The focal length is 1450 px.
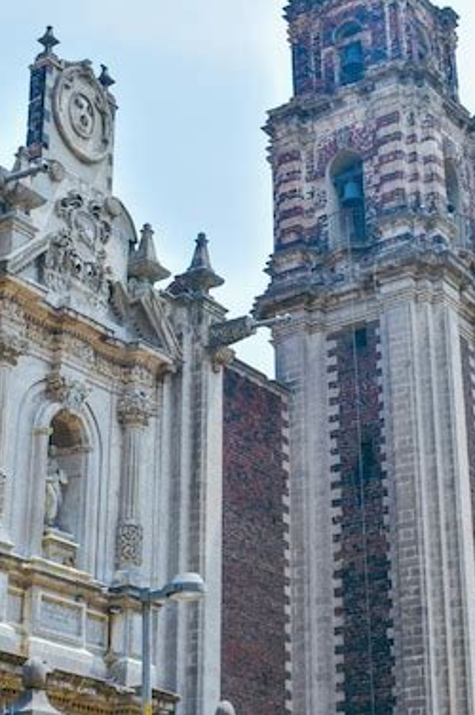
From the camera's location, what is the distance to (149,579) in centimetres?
2362

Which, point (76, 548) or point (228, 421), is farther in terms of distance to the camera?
point (228, 421)

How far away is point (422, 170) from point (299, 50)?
18.1 feet

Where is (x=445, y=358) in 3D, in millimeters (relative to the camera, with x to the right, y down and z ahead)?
(4185, 18, 29412)

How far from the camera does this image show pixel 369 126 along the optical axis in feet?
106

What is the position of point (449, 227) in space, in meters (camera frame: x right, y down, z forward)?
(4.48, -2.75, 30.89)

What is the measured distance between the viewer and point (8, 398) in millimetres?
21798

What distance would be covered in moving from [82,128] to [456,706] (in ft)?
40.7

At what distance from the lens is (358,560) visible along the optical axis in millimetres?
28734

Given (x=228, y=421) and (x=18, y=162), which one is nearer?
(x=18, y=162)

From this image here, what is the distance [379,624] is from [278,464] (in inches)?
151

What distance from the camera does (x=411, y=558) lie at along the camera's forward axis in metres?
27.8

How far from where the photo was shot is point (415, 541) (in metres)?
27.9

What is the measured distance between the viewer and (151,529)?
24.1m

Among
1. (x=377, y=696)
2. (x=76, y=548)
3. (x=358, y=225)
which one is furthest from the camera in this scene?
(x=358, y=225)

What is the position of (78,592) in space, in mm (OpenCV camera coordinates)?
(-2402, 3553, 21939)

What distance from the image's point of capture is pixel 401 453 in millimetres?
28656

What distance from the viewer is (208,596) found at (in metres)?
24.5

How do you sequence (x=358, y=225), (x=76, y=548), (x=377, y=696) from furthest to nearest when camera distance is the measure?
(x=358, y=225) > (x=377, y=696) > (x=76, y=548)

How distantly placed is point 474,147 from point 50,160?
13.9m

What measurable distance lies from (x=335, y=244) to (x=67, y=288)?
32.5ft

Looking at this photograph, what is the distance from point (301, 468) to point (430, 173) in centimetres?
705

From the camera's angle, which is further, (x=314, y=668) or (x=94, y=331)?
(x=314, y=668)
